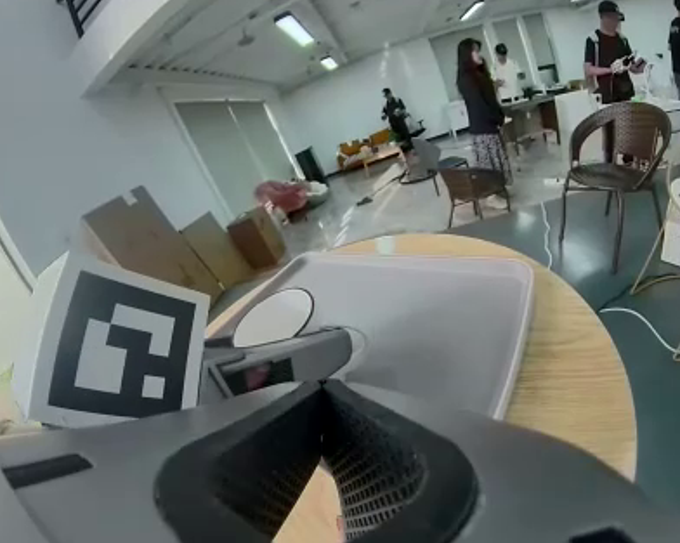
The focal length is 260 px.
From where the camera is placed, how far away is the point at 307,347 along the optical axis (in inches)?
6.18

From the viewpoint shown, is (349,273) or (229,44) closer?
(349,273)

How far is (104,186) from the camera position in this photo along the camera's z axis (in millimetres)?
1654

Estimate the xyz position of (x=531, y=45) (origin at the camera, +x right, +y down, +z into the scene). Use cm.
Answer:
(412.1, -459.5, 371.2)

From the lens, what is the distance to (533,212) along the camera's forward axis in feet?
5.37

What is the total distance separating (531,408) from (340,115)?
18.958 feet

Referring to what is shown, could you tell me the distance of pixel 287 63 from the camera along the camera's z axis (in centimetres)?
388.3

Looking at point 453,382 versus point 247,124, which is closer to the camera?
point 453,382

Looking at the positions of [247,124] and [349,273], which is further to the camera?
[247,124]

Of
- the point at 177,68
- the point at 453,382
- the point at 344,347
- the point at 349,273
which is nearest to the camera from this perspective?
the point at 344,347

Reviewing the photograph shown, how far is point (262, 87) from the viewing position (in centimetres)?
447.5

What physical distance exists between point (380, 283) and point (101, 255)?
2243mm

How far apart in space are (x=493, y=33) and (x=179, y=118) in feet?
19.98

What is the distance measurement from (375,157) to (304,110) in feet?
6.03

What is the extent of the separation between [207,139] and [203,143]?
0.13 m

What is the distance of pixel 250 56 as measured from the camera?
9.946 ft

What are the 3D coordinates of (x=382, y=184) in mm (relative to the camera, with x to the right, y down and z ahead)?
(707, -1413, 4138)

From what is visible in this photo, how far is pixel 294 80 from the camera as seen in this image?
463.8 cm

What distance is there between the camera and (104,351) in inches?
2.91

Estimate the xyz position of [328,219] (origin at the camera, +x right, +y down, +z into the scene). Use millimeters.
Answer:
(-161, -757, 3755)

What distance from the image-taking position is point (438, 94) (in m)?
4.55

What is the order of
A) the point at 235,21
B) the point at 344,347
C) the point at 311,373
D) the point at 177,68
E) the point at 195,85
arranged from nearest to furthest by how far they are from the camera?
1. the point at 311,373
2. the point at 344,347
3. the point at 235,21
4. the point at 177,68
5. the point at 195,85

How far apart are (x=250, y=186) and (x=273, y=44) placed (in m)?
2.21
